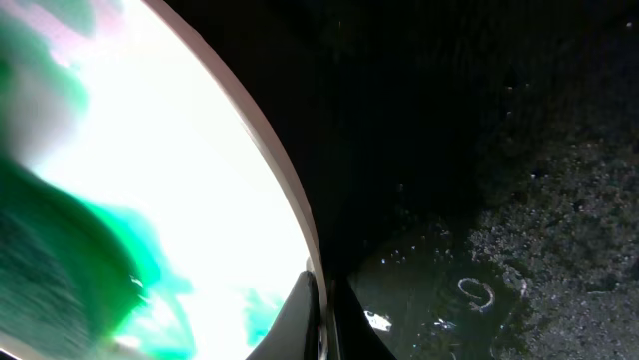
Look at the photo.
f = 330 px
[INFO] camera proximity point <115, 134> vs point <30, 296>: Point <115, 134>
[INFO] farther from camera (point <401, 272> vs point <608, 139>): Point <401, 272>
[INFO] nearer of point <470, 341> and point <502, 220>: Point <502, 220>
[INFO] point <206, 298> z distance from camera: 5 inches
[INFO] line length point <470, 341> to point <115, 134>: 5 inches
